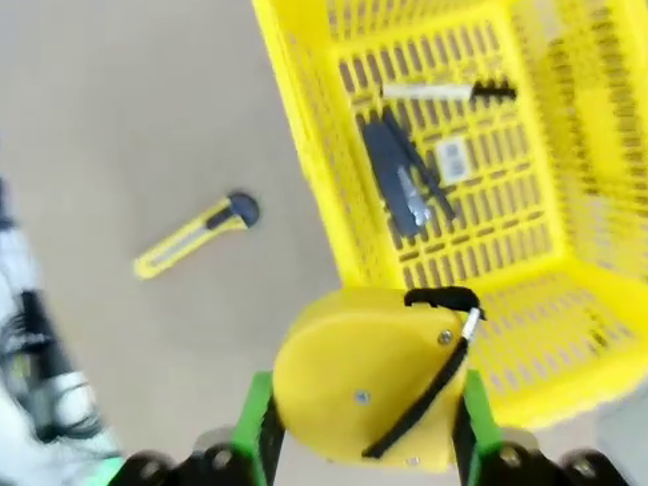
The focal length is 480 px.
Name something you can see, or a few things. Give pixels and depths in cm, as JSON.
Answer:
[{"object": "basket", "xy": [602, 184], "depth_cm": 37.1}, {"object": "yellow tape measure", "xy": [368, 382], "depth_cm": 12.4}]

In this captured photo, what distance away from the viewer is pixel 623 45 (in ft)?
0.92

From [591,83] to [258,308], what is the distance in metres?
0.38

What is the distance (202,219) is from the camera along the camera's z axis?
0.47m

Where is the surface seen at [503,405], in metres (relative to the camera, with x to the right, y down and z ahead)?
(0.130, 0.119, 0.324)

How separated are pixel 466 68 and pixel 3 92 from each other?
1.679 feet

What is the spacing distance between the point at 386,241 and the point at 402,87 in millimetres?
152

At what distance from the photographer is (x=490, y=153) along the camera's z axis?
0.46m

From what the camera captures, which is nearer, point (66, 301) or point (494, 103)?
point (494, 103)

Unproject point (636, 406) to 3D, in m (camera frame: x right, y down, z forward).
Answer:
(1.224, 0.653, 1.555)

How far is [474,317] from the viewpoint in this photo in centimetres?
12.0

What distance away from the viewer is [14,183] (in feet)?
1.57

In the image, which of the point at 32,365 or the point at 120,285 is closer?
the point at 120,285

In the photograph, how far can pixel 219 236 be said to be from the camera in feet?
1.59

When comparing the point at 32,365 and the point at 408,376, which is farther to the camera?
the point at 32,365

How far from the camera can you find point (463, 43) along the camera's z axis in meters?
0.44

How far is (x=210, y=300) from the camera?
0.50m

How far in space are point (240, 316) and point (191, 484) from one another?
0.41 meters
